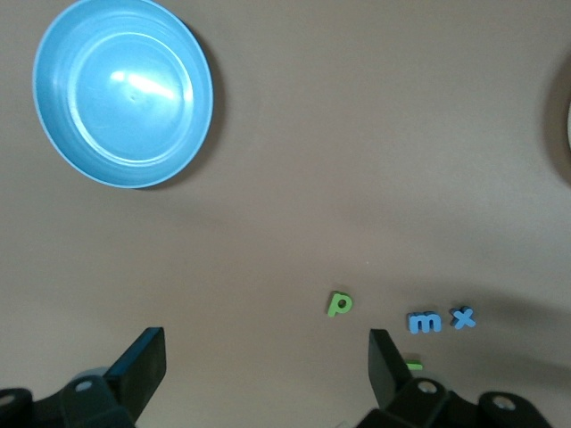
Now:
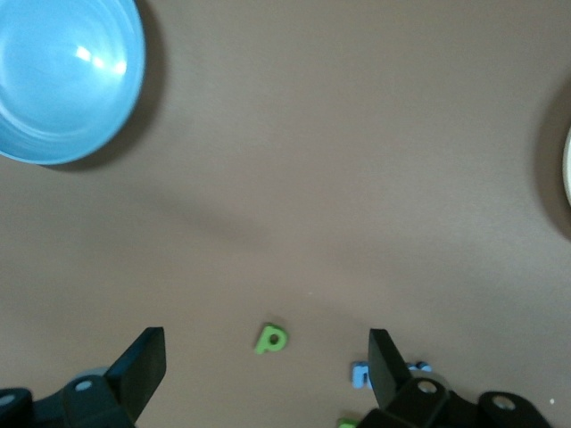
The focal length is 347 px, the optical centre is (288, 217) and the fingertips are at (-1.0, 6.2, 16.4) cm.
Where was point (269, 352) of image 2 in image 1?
[339, 314]
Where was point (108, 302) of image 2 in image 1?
[198, 292]
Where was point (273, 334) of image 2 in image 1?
[340, 300]
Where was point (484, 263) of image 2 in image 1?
[508, 219]
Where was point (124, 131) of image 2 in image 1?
[198, 150]
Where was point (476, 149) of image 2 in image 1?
[493, 126]
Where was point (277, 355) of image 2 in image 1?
[346, 315]
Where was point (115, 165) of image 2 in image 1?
[194, 180]
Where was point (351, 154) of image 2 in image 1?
[389, 145]
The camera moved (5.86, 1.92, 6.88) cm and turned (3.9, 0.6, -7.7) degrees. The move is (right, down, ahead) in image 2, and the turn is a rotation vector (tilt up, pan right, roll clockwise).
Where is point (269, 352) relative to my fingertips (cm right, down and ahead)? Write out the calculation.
Same point in image 1: (339, 314)
Lens distortion: small
Corrected for the turn = (339, 314) rotated by (-3.9, -0.6, 7.7) degrees = (321, 346)
Parallax in x = 321 - 269 = 52 px
Pixels from centre = 321 - 288 = 33 px
Depth = (focal length * move right - pixels from centre * move ahead) / parallax = (347 * 5.86 - 33 * 6.88) / 52 = (2033.42 - 227.04) / 52 = 1806.38 / 52 = 34.7 cm
Right of the camera = (x - centre x) * depth / focal length = (269 - 288) * 34.7 / 347 = -1.9 cm
Down from the camera = (y - centre y) * depth / focal length = (352 - 217) * 34.7 / 347 = 13.5 cm
Offset = (right, down, depth) - fingertips = (-1.9, 13.5, 34.7) - (-1.0, 6.2, 16.4) = (-0.9, 7.3, 18.3) cm
Would the fingertips close on that exact spot? no
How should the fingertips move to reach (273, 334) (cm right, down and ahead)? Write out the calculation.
Same point in image 1: (340, 300)
Lens distortion: small
Corrected for the turn = (340, 300) rotated by (-3.9, -0.6, 7.7) degrees = (324, 331)
Parallax in x = 324 - 273 = 51 px
Pixels from centre = 324 - 288 = 36 px
Depth = (focal length * move right - pixels from centre * move ahead) / parallax = (347 * 5.86 - 36 * 6.88) / 51 = (2033.42 - 247.68) / 51 = 1785.74 / 51 = 35.0 cm
Right of the camera = (x - centre x) * depth / focal length = (273 - 288) * 35.0 / 347 = -1.5 cm
Down from the camera = (y - centre y) * depth / focal length = (334 - 217) * 35.0 / 347 = 11.8 cm
Offset = (right, down, depth) - fingertips = (-1.5, 11.8, 35.0) - (-1.0, 6.2, 16.4) = (-0.5, 5.6, 18.6) cm
Would the fingertips close on that exact spot? no
